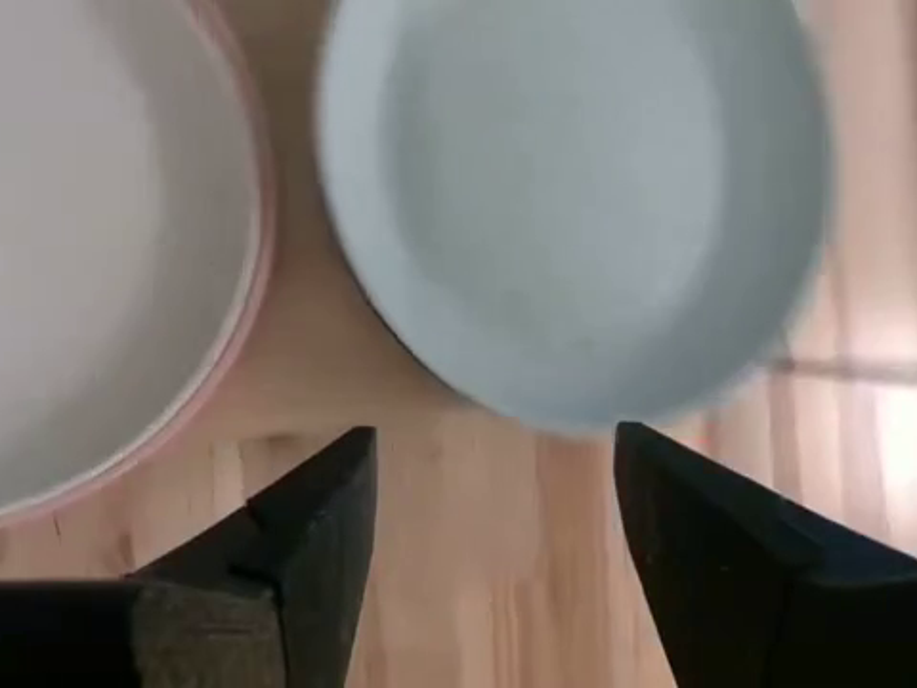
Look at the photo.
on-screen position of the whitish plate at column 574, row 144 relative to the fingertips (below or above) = above
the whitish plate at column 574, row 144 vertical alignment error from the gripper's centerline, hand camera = 4.5 cm up
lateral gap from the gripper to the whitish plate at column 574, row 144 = 4.1 cm to the right
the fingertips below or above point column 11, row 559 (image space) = above
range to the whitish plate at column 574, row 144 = 24.2 cm
